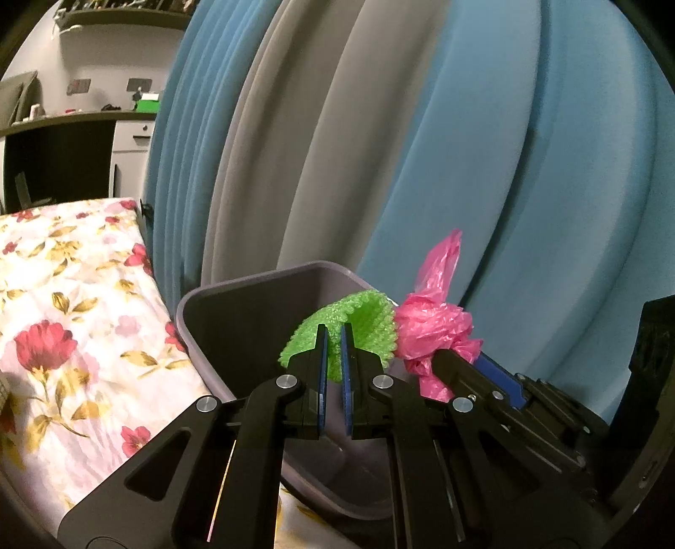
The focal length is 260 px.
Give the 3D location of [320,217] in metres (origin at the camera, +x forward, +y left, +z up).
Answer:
(0.325, 0.017, 0.066)

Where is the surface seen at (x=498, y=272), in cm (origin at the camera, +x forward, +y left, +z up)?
(23.5, -17.7, -0.3)

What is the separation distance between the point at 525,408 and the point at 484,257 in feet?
0.618

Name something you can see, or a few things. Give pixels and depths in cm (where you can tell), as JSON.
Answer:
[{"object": "open grey trash bin", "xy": [211, 296], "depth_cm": 20.5}, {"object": "green foam net", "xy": [363, 323]}, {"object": "flowered sheet", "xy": [63, 304]}, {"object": "pink bag", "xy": [434, 325], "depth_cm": 13.2}]

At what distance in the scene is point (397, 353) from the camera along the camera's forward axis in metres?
0.138

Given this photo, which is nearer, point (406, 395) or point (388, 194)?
point (406, 395)

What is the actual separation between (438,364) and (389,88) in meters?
0.294

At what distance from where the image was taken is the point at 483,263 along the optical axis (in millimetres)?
254

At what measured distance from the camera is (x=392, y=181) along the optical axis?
0.970 feet

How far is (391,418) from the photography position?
0.210 feet

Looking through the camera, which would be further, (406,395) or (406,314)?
(406,314)

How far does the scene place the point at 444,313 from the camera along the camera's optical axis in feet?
0.445

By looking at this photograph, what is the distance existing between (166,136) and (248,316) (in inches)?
33.55

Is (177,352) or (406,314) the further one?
(177,352)

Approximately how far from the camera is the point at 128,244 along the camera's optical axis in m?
0.270

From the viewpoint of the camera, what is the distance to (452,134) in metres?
0.226

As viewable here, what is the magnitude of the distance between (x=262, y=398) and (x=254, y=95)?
1.168ft

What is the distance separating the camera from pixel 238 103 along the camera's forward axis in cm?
32.9
